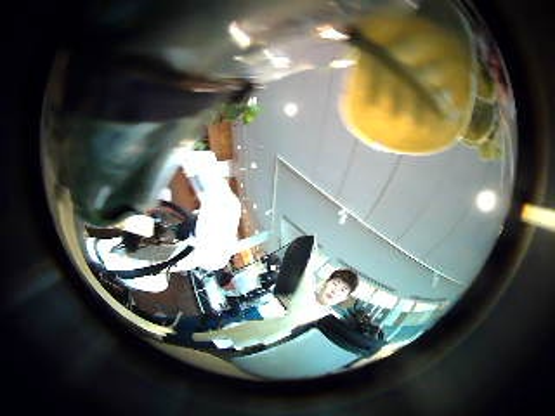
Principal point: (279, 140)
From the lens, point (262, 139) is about three hundred fifty-nine centimetres away.
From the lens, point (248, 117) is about two hundred four centimetres away.
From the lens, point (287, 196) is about two hundred ninety-five centimetres away.
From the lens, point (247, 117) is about two hundred three centimetres away.
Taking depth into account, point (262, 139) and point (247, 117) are one hundred sixty centimetres apart.
